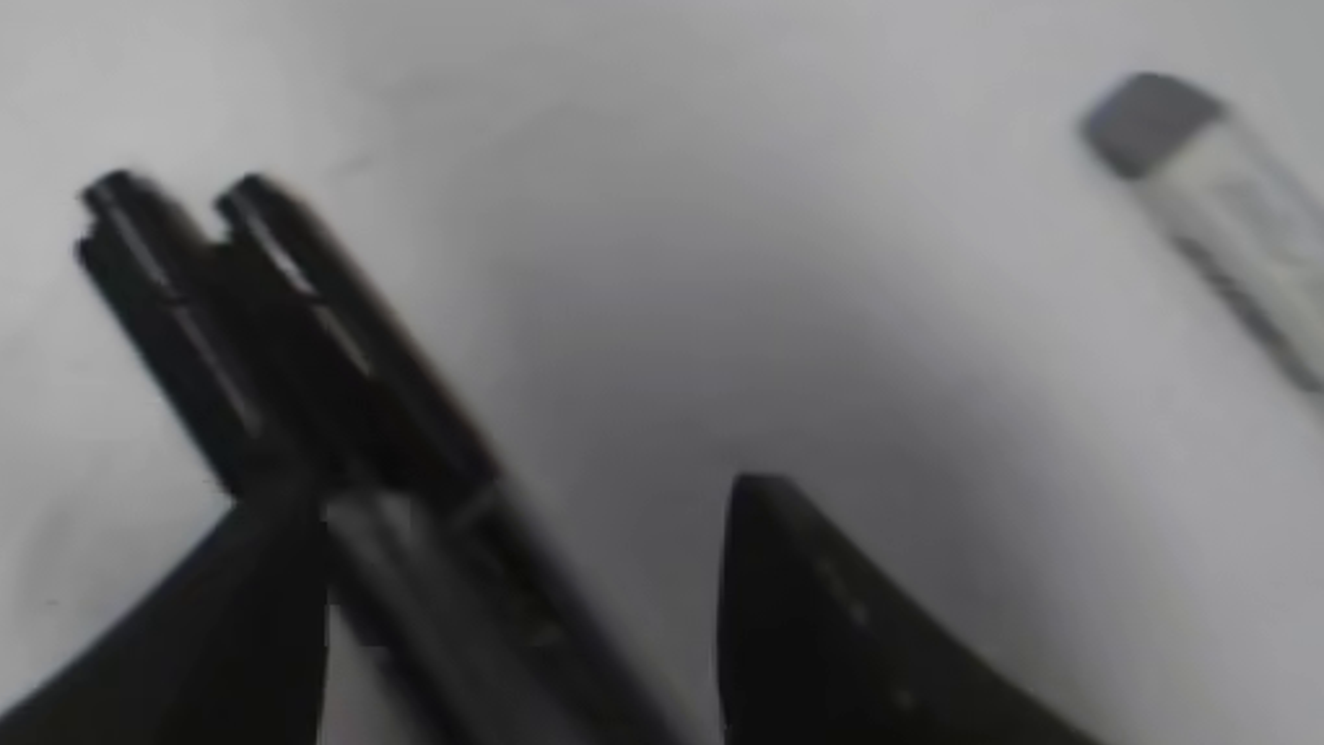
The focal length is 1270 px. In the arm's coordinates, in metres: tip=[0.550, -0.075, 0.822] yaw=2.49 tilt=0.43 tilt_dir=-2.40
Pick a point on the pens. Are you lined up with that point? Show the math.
Pens: pixel (343, 310)
Spot straight below the gripper: (484, 491)
Gap right in the picture ≈ -0.019 m
Gap up in the picture ≈ 0.023 m
Picture right, in the arm's axes = (cos(yaw), sin(yaw)) = (cos(2.49), sin(2.49)) = (-0.795, 0.606)
Picture up, in the arm's axes = (-sin(yaw), cos(yaw)) = (-0.606, -0.795)
Move = gap right × picture right + gap up × picture up = -0.019 × (-0.795, 0.606) + 0.023 × (-0.606, -0.795) = (0.001, -0.030) m
New position = tip + move = (0.550, -0.075) + (0.001, -0.030) = (0.551, -0.105) m
Length of the move = √(0.001² + (-0.030)²) = 0.030 m
Lined up (within 0.02 m)? 0.030 ≥ 0.02, so no
